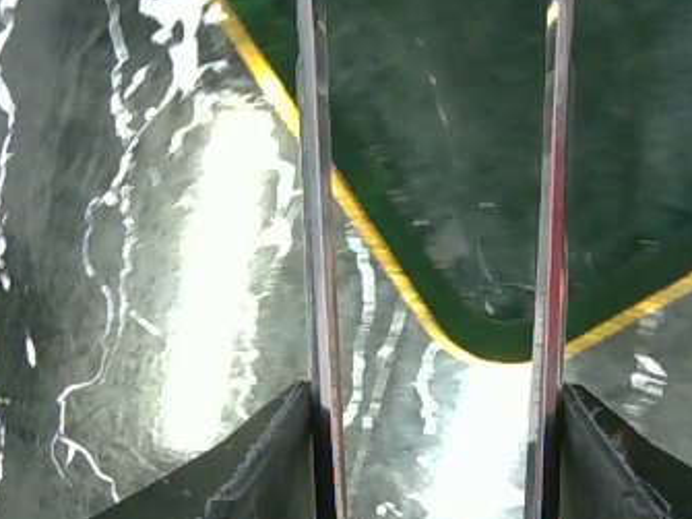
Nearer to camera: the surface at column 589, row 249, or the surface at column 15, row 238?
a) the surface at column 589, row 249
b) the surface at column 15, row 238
a)
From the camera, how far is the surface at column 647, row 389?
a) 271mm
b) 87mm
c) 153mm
a)
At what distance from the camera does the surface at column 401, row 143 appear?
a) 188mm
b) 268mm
b)
